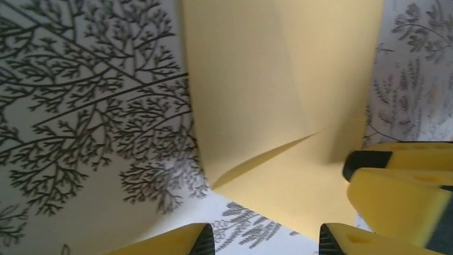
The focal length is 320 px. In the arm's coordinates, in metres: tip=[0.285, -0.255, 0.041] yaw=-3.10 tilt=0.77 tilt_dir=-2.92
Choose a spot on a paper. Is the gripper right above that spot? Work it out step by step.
Paper: at (282, 3)
Going straight down, the gripper lands at: (215, 202)
Gap right in the picture ≈ 0.033 m
Gap up in the picture ≈ 0.066 m
Picture right, in the arm's axes = (cos(yaw), sin(yaw)) = (cos(-3.10), sin(-3.10)) = (-0.999, -0.042)
Picture up, in the arm's axes = (-sin(yaw), cos(yaw)) = (0.042, -0.999)
Move = gap right · picture right + gap up · picture up = 0.033 · (-0.999, -0.042) + 0.066 · (0.042, -0.999) = (-0.030, -0.067) m
Goal = tip + move = (0.285, -0.255) + (-0.030, -0.067) = (0.255, -0.322) m
Distance to move = √((-0.030)² + (-0.067)²) = 0.073 m
Lined up (within 0.02 m)? 0.073 ≥ 0.02, so no
